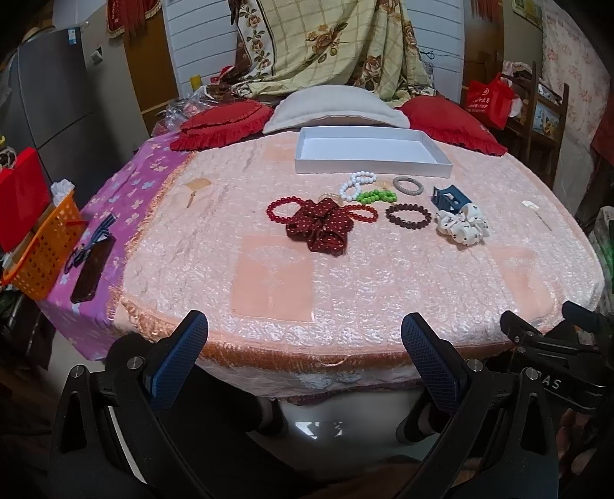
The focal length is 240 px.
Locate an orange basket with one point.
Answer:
[42,250]

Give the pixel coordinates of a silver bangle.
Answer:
(408,185)

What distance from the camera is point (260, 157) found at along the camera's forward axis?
53.5 centimetres

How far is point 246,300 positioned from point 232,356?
0.069 meters

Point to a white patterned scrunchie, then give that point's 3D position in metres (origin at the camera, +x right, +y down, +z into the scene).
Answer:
(462, 227), at (0.226, -0.035, 0.281)

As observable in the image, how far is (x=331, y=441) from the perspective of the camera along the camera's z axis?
477 millimetres

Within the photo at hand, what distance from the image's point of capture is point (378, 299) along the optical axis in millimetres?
259

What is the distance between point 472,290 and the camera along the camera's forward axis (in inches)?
9.74

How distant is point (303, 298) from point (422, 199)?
0.284 metres

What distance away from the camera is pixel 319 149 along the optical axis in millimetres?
539

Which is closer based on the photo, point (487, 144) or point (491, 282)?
point (491, 282)

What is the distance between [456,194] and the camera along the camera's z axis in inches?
13.55

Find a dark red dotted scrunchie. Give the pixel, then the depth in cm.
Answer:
[322, 227], 31.9 cm

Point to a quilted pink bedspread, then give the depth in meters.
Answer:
(345, 268), 0.293 meters

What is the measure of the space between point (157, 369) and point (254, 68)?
1.356 meters

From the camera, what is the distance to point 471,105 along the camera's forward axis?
3.165 ft

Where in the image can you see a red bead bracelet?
(282, 209)

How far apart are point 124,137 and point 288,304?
192.1 centimetres

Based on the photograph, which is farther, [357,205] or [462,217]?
[357,205]

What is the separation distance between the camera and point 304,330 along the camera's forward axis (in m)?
0.242

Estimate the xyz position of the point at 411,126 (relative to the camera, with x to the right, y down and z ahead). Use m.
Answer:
(0.341, -0.395, 0.620)

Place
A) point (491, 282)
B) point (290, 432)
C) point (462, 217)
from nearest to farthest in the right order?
1. point (491, 282)
2. point (462, 217)
3. point (290, 432)

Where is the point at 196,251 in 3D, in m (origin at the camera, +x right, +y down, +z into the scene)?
(-0.162, 0.000, 0.332)
